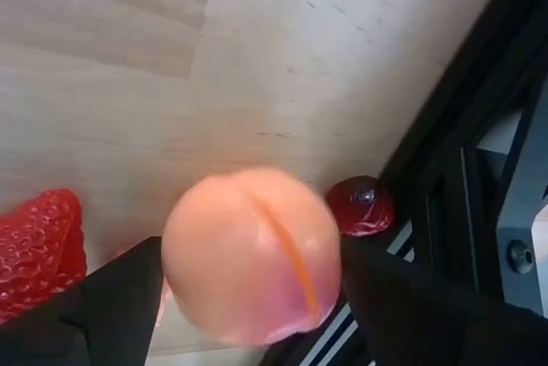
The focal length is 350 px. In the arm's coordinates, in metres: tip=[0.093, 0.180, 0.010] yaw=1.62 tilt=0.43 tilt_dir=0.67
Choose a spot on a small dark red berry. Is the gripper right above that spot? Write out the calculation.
Small dark red berry: pixel (357, 206)
Where the gripper would land: (262, 251)
Gap right in the picture ≈ 0.036 m
Gap up in the picture ≈ 0.003 m
Picture right, in the arm's axes = (cos(yaw), sin(yaw)) = (cos(1.62), sin(1.62)) = (-0.049, 0.999)
Picture up, in the arm's axes = (-sin(yaw), cos(yaw)) = (-0.999, -0.049)
Move = gap right × picture right + gap up × picture up = 0.036 × (-0.049, 0.999) + 0.003 × (-0.999, -0.049) = (-0.005, 0.036) m
Target = tip + move = (0.093, 0.180) + (-0.005, 0.036) = (0.088, 0.216) m
Length of the move = √((-0.005)² + 0.036²) = 0.036 m
Lined up (within 0.02 m)? 0.036 ≥ 0.02, so no
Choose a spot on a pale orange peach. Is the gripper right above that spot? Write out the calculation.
Pale orange peach: pixel (251, 254)
Where the gripper would land: (262, 251)
Gap right in the picture ≈ -0.007 m
Gap up in the picture ≈ 0.012 m
Picture right, in the arm's axes = (cos(yaw), sin(yaw)) = (cos(1.62), sin(1.62)) = (-0.049, 0.999)
Picture up, in the arm's axes = (-sin(yaw), cos(yaw)) = (-0.999, -0.049)
Move = gap right × picture right + gap up × picture up = -0.007 × (-0.049, 0.999) + 0.012 × (-0.999, -0.049) = (-0.012, -0.008) m
Target = tip + move = (0.093, 0.180) + (-0.012, -0.008) = (0.081, 0.172) m
Length of the move = √((-0.012)² + (-0.008)²) = 0.014 m
Lined up (within 0.02 m)? 0.014 < 0.02, so yes
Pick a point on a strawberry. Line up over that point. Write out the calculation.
Strawberry: pixel (14, 255)
Where the gripper would land: (262, 251)
Gap right in the picture ≈ -0.065 m
Gap up in the picture ≈ 0.017 m
Picture right, in the arm's axes = (cos(yaw), sin(yaw)) = (cos(1.62), sin(1.62)) = (-0.049, 0.999)
Picture up, in the arm's axes = (-sin(yaw), cos(yaw)) = (-0.999, -0.049)
Move = gap right × picture right + gap up × picture up = -0.065 × (-0.049, 0.999) + 0.017 × (-0.999, -0.049) = (-0.014, -0.066) m
Target = tip + move = (0.093, 0.180) + (-0.014, -0.066) = (0.079, 0.114) m
Length of the move = √((-0.014)² + (-0.066)²) = 0.067 m
Lined up before the move (within 0.02 m)? 0.067 ≥ 0.02, so no
